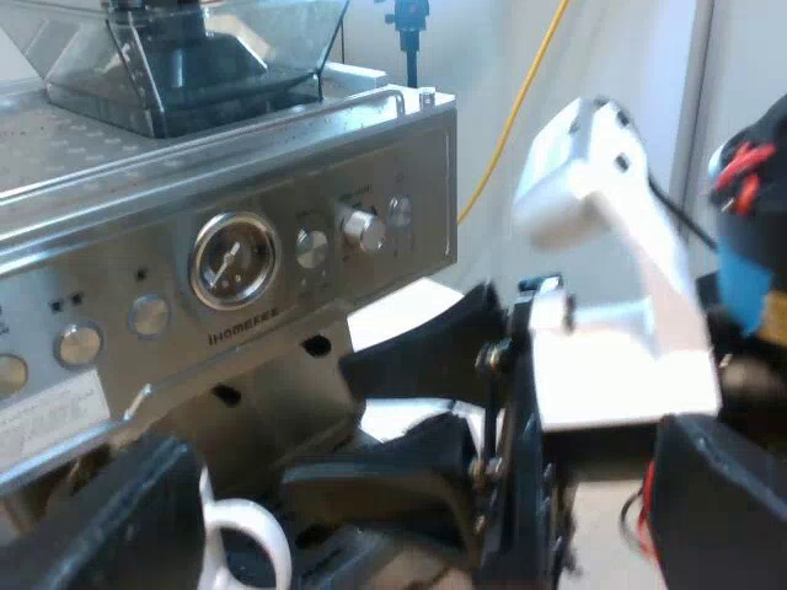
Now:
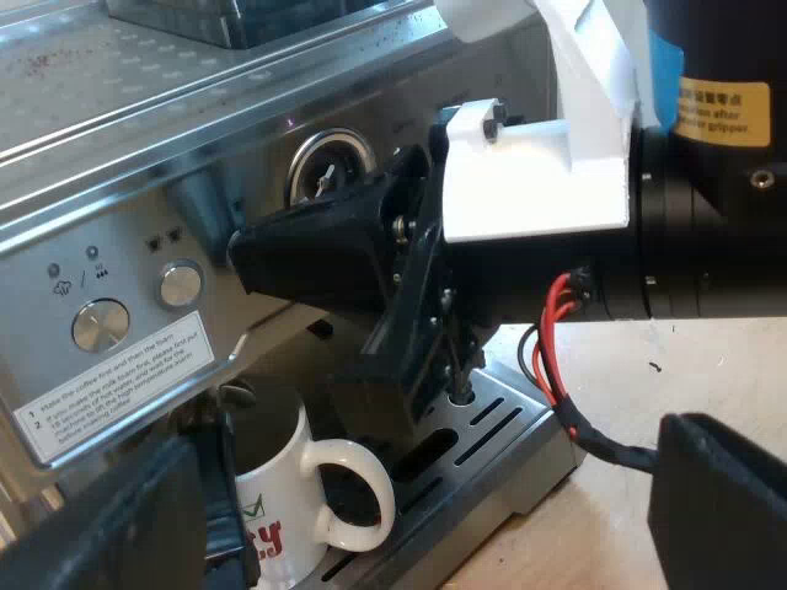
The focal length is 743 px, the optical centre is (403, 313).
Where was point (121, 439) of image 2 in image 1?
[13, 488]
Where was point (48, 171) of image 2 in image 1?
out of view
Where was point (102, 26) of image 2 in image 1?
[41, 111]
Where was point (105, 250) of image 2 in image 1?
[9, 309]
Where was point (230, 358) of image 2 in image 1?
[125, 417]
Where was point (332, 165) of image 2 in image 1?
[238, 243]
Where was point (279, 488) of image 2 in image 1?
hidden
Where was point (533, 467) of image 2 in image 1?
hidden
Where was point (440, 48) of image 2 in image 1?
[344, 148]
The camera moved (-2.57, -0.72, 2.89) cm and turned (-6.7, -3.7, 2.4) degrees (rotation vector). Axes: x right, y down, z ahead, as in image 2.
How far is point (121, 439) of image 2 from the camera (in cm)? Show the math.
Same point in image 1: (13, 488)
Lens distortion: small
With the camera's turn undone = (13, 488) rotated by (6.7, 3.7, -2.4) degrees = (85, 409)
Parallax in x = 85 - 121 = -36 px
Pixels from centre = 85 - 403 = -318 px
Depth = (focal length * move right - pixels from centre * move ahead) / parallax = (743 * (-2.57) - (-318) * 2.89) / (-36) = (-1909.51 - (-919.02)) / (-36) = -990.49 / (-36) = 27.5 cm
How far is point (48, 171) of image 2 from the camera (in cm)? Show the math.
Same point in image 1: out of view, so can't triangulate
Estimated depth ≈ 22.7 cm
